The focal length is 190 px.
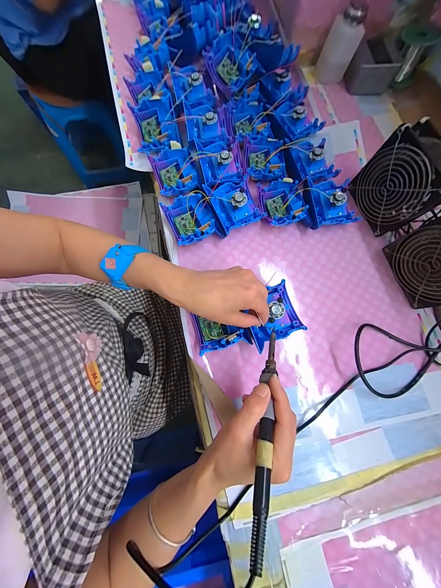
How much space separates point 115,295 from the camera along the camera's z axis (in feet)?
1.41

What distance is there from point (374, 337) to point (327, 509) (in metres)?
0.25

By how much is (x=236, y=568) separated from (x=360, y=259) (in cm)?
49.1

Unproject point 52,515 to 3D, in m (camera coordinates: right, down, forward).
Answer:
(-0.133, 0.175, 0.154)

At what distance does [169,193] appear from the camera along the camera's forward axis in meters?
0.34

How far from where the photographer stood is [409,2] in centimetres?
39.6

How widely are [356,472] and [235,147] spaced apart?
555 millimetres

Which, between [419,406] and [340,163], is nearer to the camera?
[419,406]

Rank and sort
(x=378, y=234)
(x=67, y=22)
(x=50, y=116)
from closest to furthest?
1. (x=378, y=234)
2. (x=67, y=22)
3. (x=50, y=116)

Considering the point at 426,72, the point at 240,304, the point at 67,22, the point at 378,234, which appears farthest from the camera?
the point at 67,22

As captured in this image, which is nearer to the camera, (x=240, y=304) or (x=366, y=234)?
(x=240, y=304)

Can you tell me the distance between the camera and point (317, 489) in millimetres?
268

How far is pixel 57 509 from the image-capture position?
6.29 inches

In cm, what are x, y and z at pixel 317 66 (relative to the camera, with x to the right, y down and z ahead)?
(22.0, -51.5, 44.1)

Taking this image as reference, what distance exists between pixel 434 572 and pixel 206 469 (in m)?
0.34

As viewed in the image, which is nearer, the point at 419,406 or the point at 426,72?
the point at 419,406

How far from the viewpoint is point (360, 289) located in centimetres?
33.8

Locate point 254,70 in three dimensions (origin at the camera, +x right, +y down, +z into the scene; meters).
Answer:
(0.062, -0.412, 0.359)

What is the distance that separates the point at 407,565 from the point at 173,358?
1.511 feet

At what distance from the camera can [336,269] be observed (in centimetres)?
34.6

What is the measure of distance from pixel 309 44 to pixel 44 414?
782 millimetres

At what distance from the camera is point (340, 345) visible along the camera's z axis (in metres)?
0.32

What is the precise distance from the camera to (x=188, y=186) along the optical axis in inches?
13.18
